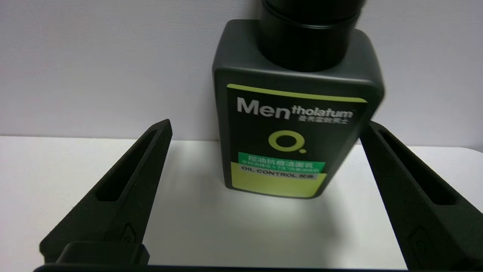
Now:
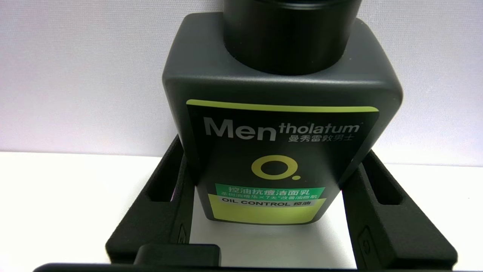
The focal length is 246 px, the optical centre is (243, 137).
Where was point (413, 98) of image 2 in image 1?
hidden
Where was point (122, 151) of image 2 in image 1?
[130, 135]
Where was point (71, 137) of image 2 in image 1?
[86, 123]
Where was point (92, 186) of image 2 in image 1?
[104, 164]
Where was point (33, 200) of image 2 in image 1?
[55, 176]
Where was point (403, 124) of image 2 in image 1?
hidden
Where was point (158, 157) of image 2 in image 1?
hidden
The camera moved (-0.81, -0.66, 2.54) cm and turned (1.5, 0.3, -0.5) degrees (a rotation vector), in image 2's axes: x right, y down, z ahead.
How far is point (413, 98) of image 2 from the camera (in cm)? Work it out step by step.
Same point in image 1: hidden, so can't triangulate
Depth by eye ≈ 12.6 cm
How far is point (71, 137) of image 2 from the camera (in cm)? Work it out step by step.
Same point in image 1: (86, 123)
Lens distortion: small
Corrected for the turn = (86, 123) rotated by (-1.5, -0.3, 0.5) degrees = (84, 128)
Disparity in x = 84 − 71 = 13 px
Pixels from centre = 84 − 243 = -159 px
Depth = (focal length × move right − pixels from centre × move ahead) / disparity = (246 × (-0.81) − (-159) × 2.54) / 13 = (-199.26 − (-403.86)) / 13 = 204.6 / 13 = 15.7 cm
